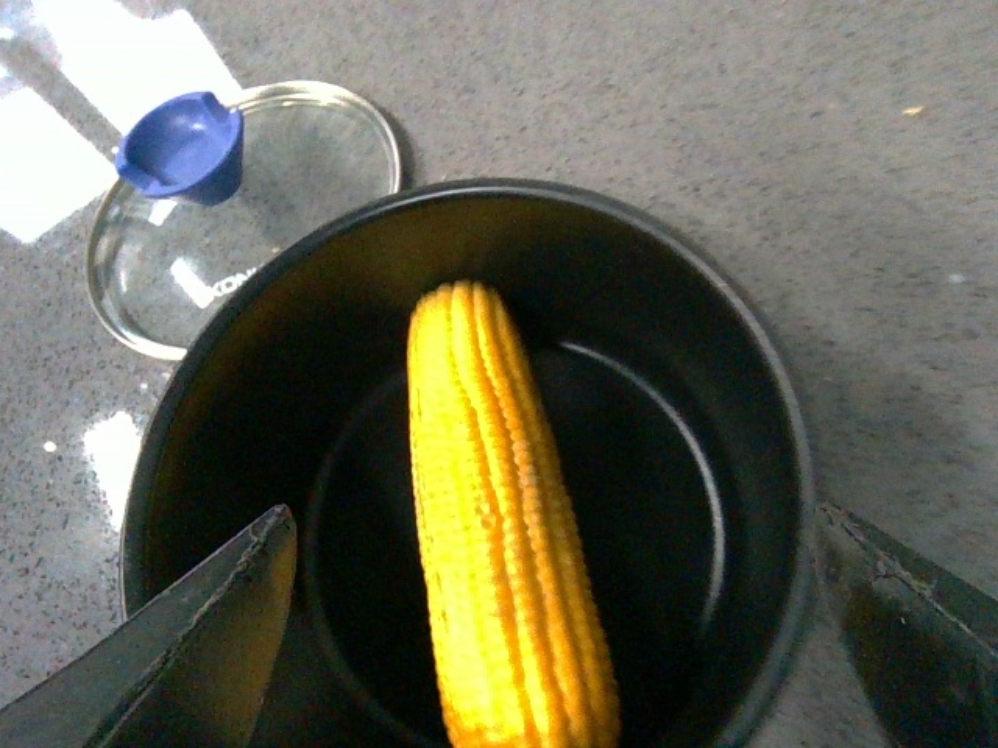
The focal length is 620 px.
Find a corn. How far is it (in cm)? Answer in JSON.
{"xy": [524, 670], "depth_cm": 16.1}
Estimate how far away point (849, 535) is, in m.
0.091
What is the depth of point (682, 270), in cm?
17.2
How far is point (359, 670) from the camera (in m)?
0.208
